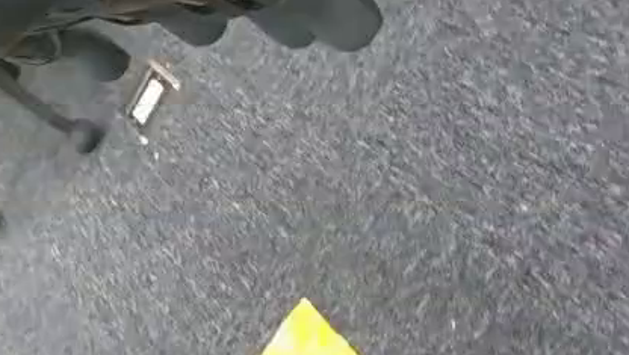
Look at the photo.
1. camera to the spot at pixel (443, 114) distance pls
61.2 cm
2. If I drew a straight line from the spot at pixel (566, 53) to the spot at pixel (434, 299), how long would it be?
22.1 cm
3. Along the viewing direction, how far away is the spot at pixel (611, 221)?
51.7 cm
